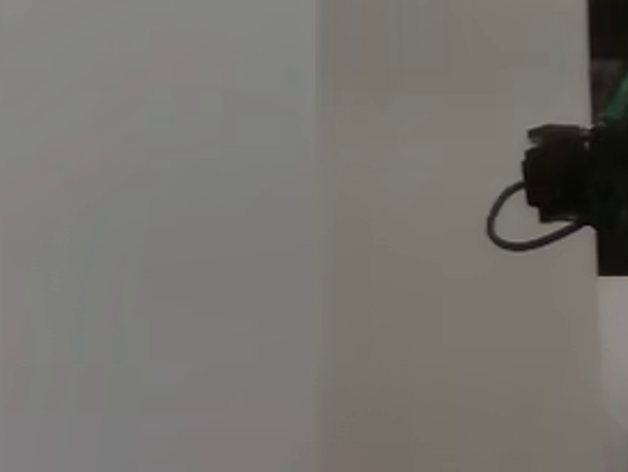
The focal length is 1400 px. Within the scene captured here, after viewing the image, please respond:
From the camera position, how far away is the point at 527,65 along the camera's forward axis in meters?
1.88

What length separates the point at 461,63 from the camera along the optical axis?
6.172ft

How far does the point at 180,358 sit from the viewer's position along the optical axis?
79.5cm

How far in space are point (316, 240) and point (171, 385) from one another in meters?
0.12

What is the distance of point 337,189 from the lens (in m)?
1.83

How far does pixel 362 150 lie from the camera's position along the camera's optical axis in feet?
6.06

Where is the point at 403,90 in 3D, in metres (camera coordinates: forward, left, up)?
(1.872, -0.118, 0.191)

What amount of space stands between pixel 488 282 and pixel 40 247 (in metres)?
1.03

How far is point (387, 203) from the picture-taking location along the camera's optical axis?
181.9cm

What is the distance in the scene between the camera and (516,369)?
1728mm

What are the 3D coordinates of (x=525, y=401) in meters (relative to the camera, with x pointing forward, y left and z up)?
(1.713, -0.259, -0.203)

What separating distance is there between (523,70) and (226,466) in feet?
3.93

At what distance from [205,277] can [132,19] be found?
17.4 cm

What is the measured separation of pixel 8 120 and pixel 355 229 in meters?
1.00

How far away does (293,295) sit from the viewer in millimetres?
812

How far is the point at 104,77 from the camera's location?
2.805 ft

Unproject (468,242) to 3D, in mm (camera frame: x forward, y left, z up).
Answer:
(1795, -196, -9)

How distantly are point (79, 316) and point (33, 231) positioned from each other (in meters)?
0.06
